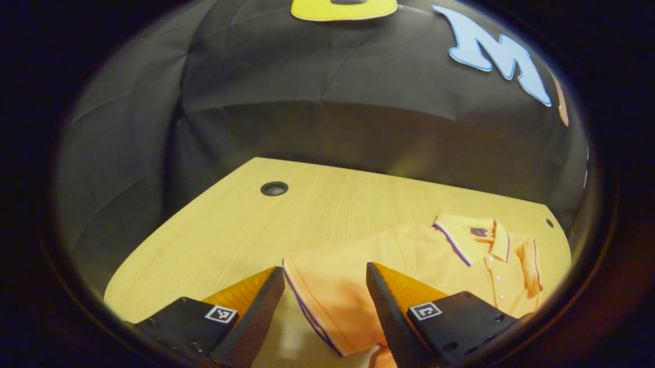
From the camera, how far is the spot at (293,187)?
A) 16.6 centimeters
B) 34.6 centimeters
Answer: B
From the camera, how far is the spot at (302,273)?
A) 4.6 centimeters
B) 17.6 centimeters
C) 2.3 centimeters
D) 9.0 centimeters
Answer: B
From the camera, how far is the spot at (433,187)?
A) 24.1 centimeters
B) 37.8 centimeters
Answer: B
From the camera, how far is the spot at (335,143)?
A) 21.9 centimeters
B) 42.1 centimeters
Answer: B
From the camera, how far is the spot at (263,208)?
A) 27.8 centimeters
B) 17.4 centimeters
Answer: A
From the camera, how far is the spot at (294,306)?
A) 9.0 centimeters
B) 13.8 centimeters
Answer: B
